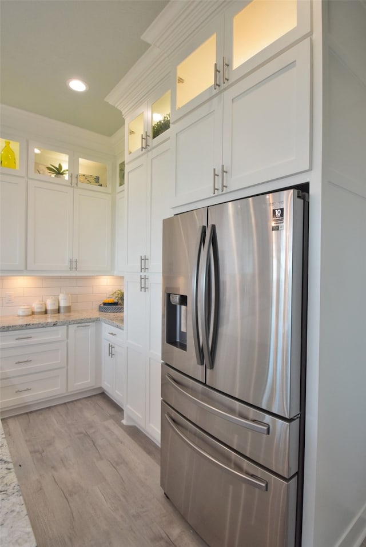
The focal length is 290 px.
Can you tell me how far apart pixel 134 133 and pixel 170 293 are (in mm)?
1662

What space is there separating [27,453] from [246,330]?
215 centimetres

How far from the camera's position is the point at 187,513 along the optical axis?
61.4 inches

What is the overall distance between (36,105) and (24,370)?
2.61 meters

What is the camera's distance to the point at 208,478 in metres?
1.40

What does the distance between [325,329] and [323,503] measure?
28.5 inches

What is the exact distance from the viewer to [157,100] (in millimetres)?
2201

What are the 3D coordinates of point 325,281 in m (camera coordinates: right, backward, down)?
(0.56, -1.13, 0.03)

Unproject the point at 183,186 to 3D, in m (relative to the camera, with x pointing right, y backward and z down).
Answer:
(0.00, -1.74, -0.53)

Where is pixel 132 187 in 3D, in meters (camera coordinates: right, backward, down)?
(-0.45, -2.53, -0.76)

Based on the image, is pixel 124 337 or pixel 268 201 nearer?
pixel 268 201

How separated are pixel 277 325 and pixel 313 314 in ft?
0.47

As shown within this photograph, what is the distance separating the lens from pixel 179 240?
5.31ft

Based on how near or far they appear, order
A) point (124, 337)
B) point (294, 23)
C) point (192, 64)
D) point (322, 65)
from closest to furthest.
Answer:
point (322, 65) → point (294, 23) → point (192, 64) → point (124, 337)

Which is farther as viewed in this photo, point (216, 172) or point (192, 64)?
point (192, 64)

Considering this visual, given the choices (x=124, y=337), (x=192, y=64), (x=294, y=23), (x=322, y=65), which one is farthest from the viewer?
(x=124, y=337)

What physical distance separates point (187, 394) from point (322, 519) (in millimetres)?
747

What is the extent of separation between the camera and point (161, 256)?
210 cm

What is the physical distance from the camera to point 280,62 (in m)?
1.18

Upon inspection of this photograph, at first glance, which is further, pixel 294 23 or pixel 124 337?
pixel 124 337

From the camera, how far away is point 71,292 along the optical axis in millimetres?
3662

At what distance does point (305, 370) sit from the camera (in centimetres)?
113

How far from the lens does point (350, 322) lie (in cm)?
130
